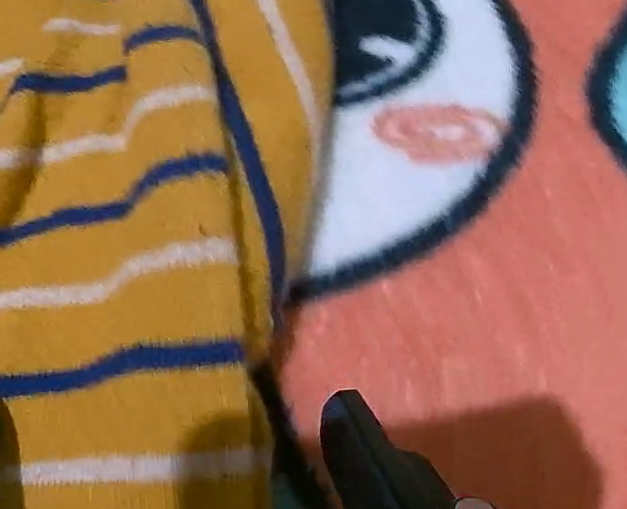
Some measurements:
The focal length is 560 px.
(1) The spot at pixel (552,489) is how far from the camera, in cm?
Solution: ~11.8 cm
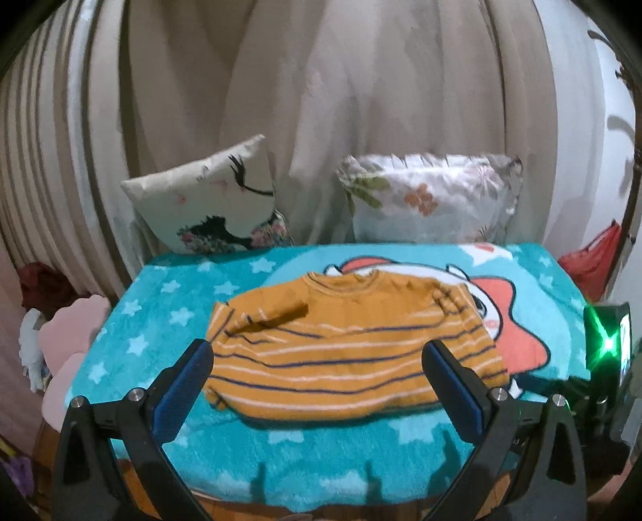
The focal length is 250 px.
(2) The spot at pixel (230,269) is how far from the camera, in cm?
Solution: ~54.0 cm
